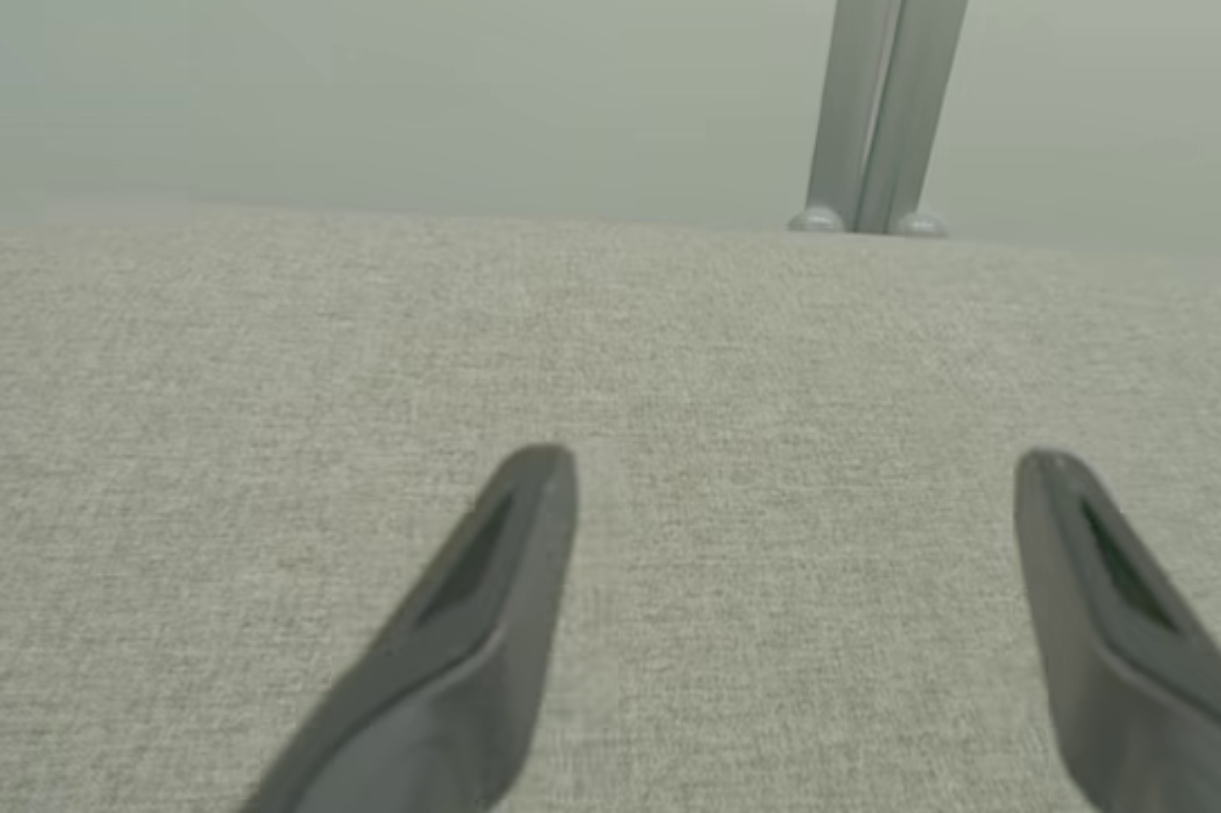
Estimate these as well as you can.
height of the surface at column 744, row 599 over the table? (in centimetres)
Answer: 0.0 cm
